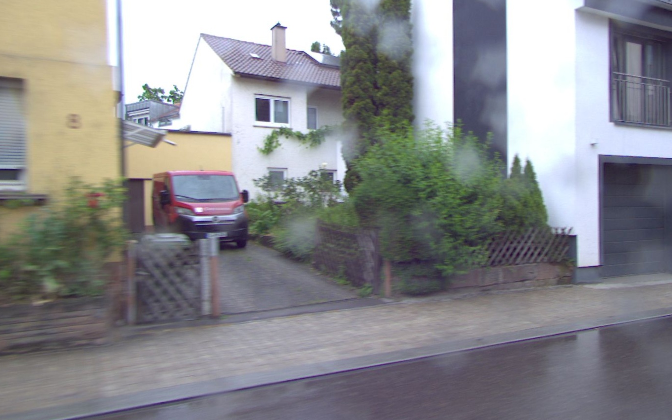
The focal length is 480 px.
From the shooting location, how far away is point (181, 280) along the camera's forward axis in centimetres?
678

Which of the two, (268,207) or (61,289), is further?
(268,207)

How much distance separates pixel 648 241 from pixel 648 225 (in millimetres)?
388

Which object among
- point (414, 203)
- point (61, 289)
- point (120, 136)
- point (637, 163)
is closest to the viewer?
point (61, 289)

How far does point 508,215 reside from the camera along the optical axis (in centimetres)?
888

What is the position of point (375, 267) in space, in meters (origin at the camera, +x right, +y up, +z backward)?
(0.66, -0.94, -8.13)

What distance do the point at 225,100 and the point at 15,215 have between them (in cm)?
1583

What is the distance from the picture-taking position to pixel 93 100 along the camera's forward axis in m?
6.01

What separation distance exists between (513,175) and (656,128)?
4.15 metres

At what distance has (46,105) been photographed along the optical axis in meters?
5.81

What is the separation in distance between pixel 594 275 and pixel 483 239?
128 inches

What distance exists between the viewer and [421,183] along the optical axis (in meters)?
7.75

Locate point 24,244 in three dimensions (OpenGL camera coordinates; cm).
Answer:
(-335, -36, -534)

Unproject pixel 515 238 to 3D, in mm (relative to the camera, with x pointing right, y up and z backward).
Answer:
(3583, -544, -9534)

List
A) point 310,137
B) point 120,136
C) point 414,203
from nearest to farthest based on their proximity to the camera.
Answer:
point 120,136 → point 414,203 → point 310,137

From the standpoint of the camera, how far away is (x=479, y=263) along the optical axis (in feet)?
28.9

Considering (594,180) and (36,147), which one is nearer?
(36,147)

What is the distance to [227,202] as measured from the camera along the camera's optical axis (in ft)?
42.7

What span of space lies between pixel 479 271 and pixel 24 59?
743cm

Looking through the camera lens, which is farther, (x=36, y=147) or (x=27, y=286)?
(x=36, y=147)

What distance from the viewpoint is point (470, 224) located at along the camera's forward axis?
333 inches

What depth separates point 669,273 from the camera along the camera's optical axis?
1091cm

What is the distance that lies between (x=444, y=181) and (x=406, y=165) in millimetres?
671
